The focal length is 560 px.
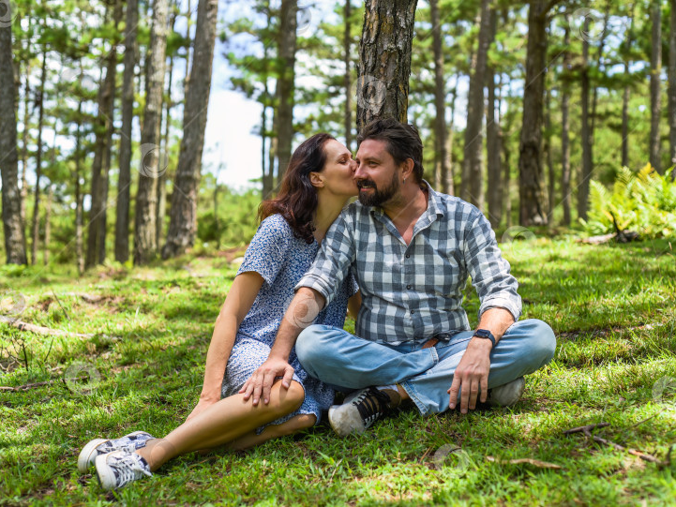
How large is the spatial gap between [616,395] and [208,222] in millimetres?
16994

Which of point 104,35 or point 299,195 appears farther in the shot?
point 104,35

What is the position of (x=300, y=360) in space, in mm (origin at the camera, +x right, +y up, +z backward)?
(-185, -529, -2776)

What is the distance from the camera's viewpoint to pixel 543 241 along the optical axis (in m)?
8.21

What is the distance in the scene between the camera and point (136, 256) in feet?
32.6

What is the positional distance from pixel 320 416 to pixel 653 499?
1556mm

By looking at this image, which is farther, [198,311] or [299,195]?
[198,311]

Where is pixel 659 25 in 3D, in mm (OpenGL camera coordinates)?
(7695, 5452, -13177)

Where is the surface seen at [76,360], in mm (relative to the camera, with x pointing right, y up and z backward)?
(-1891, -773, -4108)

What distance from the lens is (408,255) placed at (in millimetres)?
2969

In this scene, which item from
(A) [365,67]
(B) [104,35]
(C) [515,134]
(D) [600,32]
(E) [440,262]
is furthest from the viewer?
(C) [515,134]

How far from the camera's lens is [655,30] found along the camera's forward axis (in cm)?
1313

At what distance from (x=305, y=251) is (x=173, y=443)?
46.3 inches

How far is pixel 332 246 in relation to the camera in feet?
9.75

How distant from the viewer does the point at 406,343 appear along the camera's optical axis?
2.97 metres

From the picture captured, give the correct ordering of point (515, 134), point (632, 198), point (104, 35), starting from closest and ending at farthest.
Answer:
point (632, 198) → point (104, 35) → point (515, 134)

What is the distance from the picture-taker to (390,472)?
2.24 metres

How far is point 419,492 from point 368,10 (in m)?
3.02

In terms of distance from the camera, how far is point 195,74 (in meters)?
9.65

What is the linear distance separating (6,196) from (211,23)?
189 inches

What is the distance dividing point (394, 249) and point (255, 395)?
1.06 metres

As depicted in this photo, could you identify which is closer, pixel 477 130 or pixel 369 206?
pixel 369 206

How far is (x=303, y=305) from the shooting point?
2799mm
